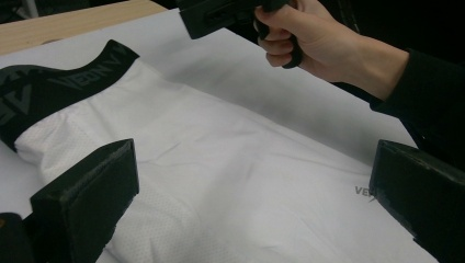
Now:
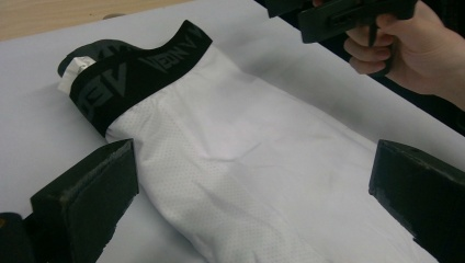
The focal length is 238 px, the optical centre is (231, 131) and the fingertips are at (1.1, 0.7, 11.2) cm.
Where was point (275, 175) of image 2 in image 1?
[190, 171]
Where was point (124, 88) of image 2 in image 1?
[28, 106]
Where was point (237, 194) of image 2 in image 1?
[147, 191]
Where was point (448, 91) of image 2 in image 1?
[350, 77]
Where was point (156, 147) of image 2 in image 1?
[61, 156]
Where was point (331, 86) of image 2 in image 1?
[265, 85]
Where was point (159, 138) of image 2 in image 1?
[66, 147]
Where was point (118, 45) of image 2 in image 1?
[28, 69]
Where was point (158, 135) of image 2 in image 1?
[65, 145]
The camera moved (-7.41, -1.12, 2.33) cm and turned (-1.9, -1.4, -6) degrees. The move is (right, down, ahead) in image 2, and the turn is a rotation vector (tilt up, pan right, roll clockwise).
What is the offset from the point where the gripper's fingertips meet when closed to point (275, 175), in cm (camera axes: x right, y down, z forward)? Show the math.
In image 1: (190, 171)
Lens distortion: small
Corrected for the turn = (190, 171) rotated by (1.9, 1.4, 6) degrees = (193, 159)
Parallax in x = 193 - 275 = -82 px
Pixels from centre = 193 - 231 = -38 px
Depth = (focal length · move right - pixels from centre · move ahead) / parallax = (238 · (-7.41) - (-38) · 2.33) / (-82) = (-1763.58 - (-88.54)) / (-82) = -1675.04 / (-82) = 20.4 cm
Right of the camera = (x - centre x) · depth / focal length = (275 - 231) · 20.4 / 238 = 3.8 cm
Down from the camera = (y - centre y) · depth / focal length = (175 - 131) · 20.4 / 238 = 3.8 cm
From the fingertips = (right, down, depth) - fingertips = (3.8, 3.8, 20.4) - (1.1, 0.7, 11.2) = (2.7, 3.1, 9.2) cm
Would the fingertips close on that exact spot? no
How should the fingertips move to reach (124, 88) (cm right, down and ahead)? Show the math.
In image 1: (28, 106)
Lens distortion: small
Corrected for the turn = (28, 106) rotated by (1.9, 1.4, 6) degrees = (41, 78)
Parallax in x = 41 - 124 = -83 px
Pixels from centre = 41 - 231 = -190 px
Depth = (focal length · move right - pixels from centre · move ahead) / parallax = (238 · (-7.41) - (-190) · 2.33) / (-83) = (-1763.58 - (-442.7)) / (-83) = -1320.88 / (-83) = 15.9 cm
Right of the camera = (x - centre x) · depth / focal length = (124 - 231) · 15.9 / 238 = -7.1 cm
Down from the camera = (y - centre y) · depth / focal length = (88 - 131) · 15.9 / 238 = -2.9 cm
From the fingertips = (right, down, depth) - fingertips = (-7.1, -2.9, 15.9) - (1.1, 0.7, 11.2) = (-8.2, -3.6, 4.7) cm
Would the fingertips close on that exact spot? no
